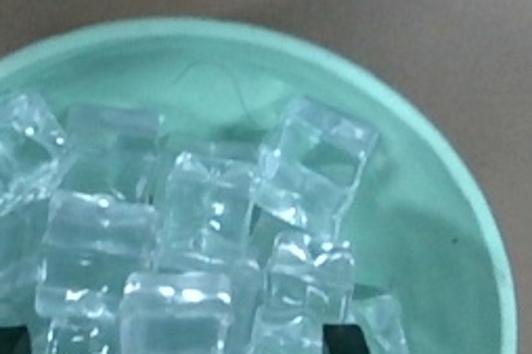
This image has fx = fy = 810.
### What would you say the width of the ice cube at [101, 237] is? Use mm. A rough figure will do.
I'd estimate 24 mm.

